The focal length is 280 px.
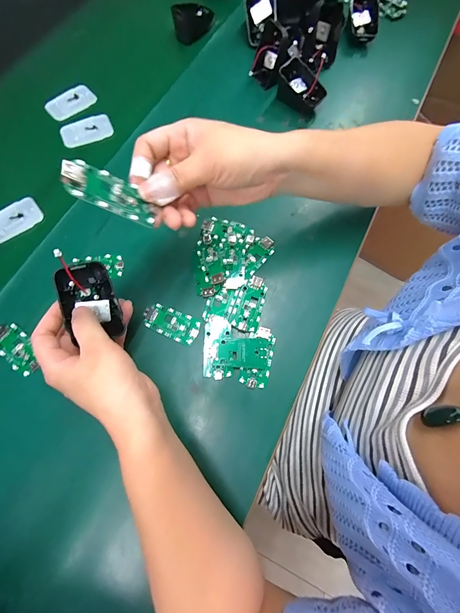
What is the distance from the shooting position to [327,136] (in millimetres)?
245

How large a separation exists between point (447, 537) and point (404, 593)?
52 mm

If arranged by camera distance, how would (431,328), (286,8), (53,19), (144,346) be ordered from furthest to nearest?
(53,19), (286,8), (144,346), (431,328)

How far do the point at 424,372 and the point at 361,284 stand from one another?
106.6 cm

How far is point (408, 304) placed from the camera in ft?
0.876

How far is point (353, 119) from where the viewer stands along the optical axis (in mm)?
419

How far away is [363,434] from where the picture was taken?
22.8 centimetres

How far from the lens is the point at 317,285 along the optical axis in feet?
1.136

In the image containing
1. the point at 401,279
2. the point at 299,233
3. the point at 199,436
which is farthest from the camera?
the point at 401,279

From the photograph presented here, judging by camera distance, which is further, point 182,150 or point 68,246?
point 68,246

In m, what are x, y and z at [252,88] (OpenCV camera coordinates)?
(0.034, -0.333, 0.434)

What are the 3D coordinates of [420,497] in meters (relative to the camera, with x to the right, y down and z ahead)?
(0.110, 0.111, 0.164)

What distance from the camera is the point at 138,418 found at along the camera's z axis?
8.00 inches

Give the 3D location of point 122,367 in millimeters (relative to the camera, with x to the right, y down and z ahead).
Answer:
(-80, 46, 212)

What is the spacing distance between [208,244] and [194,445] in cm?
22.0

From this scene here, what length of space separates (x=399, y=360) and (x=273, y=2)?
544 millimetres

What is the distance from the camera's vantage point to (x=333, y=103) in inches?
16.96

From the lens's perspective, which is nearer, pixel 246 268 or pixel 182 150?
pixel 182 150

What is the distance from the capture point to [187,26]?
1.497ft

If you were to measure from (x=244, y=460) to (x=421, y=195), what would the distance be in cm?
31.5

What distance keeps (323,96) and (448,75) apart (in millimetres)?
748

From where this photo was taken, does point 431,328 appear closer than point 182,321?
Yes

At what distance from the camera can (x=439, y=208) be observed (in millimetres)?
277
